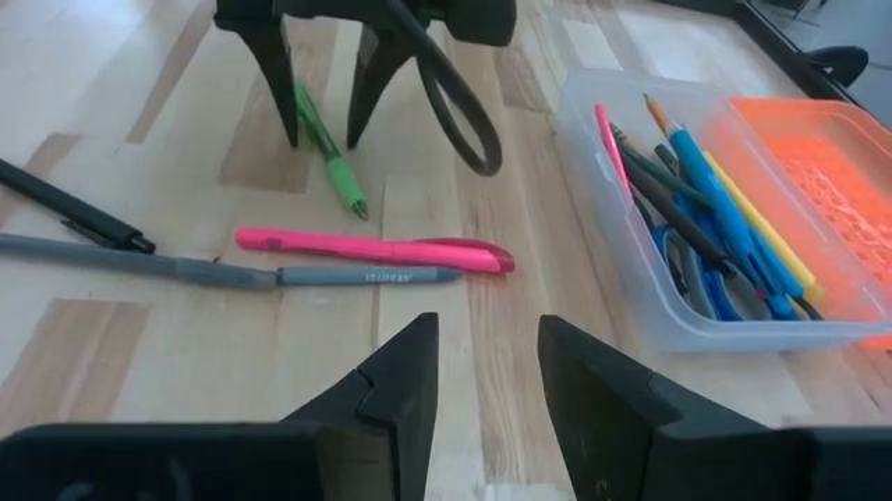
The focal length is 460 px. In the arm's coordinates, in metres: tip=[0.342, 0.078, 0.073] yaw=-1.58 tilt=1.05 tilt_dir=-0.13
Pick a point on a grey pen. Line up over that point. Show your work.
Grey pen: at (211, 269)
Going straight down, the gripper lands at: (423, 442)
Error right in the image ≈ -0.099 m
Error up in the image ≈ 0.066 m
Image right, in the arm's axes = (cos(yaw), sin(yaw)) = (cos(-1.58), sin(-1.58)) = (-0.009, -1.000)
Image up, in the arm's axes = (-sin(yaw), cos(yaw)) = (1.000, -0.009)
Move = error right × image right + error up × image up = -0.099 × (-0.009, -1.000) + 0.066 × (1.000, -0.009) = (0.067, 0.098) m
Target = tip + move = (0.342, 0.078) + (0.067, 0.098) = (0.409, 0.176) m
Length of the move = √(0.067² + 0.098²) = 0.119 m
Lined up already (within 0.02 m)? 0.119 ≥ 0.02, so no
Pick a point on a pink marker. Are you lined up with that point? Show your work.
Pink marker: at (370, 251)
Going straight down, the gripper lands at: (423, 442)
Error right in the image ≈ -0.031 m
Error up in the image ≈ 0.088 m
Image right, in the arm's axes = (cos(yaw), sin(yaw)) = (cos(-1.58), sin(-1.58)) = (-0.009, -1.000)
Image up, in the arm's axes = (-sin(yaw), cos(yaw)) = (1.000, -0.009)
Move = error right × image right + error up × image up = -0.031 × (-0.009, -1.000) + 0.088 × (1.000, -0.009) = (0.088, 0.030) m
Target = tip + move = (0.342, 0.078) + (0.088, 0.030) = (0.430, 0.108) m
Length of the move = √(0.088² + 0.030²) = 0.093 m
Lined up (within 0.02 m)? 0.093 ≥ 0.02, so no
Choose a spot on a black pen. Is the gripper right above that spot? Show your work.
Black pen: at (70, 202)
Going straight down, the gripper lands at: (423, 442)
Error right in the image ≈ -0.168 m
Error up in the image ≈ 0.091 m
Image right, in the arm's axes = (cos(yaw), sin(yaw)) = (cos(-1.58), sin(-1.58)) = (-0.009, -1.000)
Image up, in the arm's axes = (-sin(yaw), cos(yaw)) = (1.000, -0.009)
Move = error right × image right + error up × image up = -0.168 × (-0.009, -1.000) + 0.091 × (1.000, -0.009) = (0.093, 0.167) m
Target = tip + move = (0.342, 0.078) + (0.093, 0.167) = (0.435, 0.245) m
Length of the move = √(0.093² + 0.167²) = 0.191 m
Lined up (within 0.02 m)? 0.191 ≥ 0.02, so no
